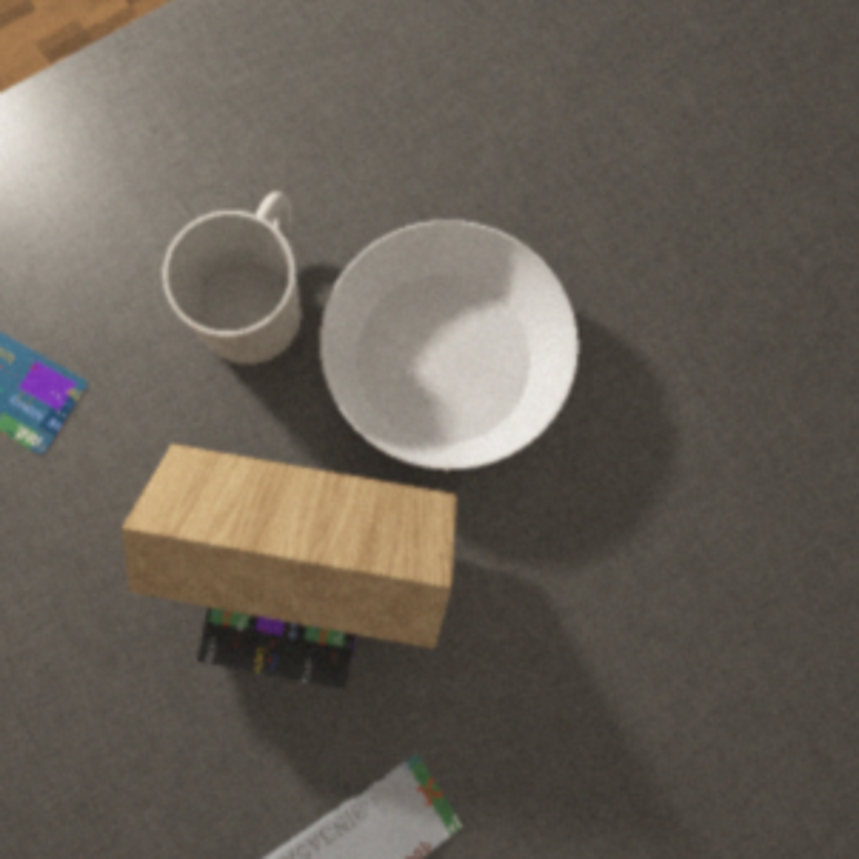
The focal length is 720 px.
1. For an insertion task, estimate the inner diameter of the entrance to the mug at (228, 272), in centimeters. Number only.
6.7
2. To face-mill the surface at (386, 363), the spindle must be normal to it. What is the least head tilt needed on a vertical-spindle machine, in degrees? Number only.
0
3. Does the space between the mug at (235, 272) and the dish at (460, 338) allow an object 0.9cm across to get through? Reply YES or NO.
YES
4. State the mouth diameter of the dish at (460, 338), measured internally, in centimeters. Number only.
14.6
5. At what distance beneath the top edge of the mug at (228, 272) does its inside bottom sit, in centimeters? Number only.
6.0
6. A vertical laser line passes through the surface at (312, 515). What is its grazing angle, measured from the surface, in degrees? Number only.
46
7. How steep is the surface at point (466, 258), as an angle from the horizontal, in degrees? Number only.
53
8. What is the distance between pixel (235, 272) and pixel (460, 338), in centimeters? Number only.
14.8
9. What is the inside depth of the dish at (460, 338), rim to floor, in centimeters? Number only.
3.4
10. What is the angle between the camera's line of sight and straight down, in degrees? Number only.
12
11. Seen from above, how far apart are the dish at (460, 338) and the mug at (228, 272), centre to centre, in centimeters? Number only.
12.6
